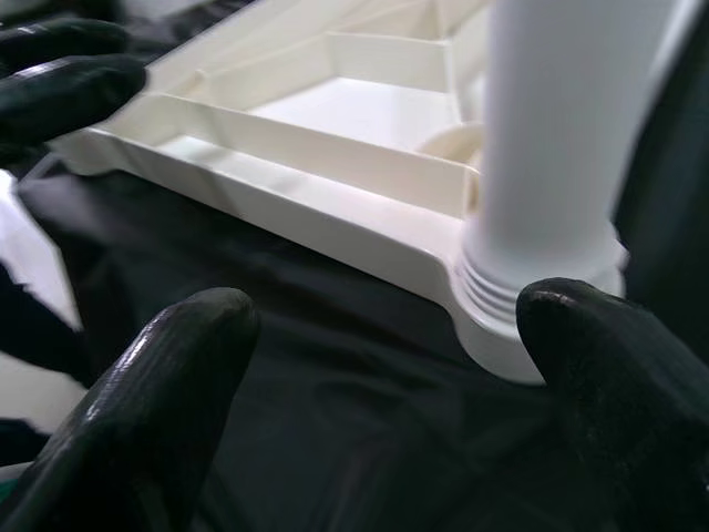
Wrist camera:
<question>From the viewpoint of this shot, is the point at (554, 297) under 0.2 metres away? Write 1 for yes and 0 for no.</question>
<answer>1</answer>
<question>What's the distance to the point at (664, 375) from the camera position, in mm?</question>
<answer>61 millimetres</answer>
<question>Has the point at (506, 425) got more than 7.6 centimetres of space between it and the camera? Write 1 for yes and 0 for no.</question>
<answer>1</answer>
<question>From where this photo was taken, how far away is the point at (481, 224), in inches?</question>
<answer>5.5 inches</answer>
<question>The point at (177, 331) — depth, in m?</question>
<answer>0.072 metres</answer>
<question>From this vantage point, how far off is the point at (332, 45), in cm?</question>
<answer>34.1 centimetres</answer>
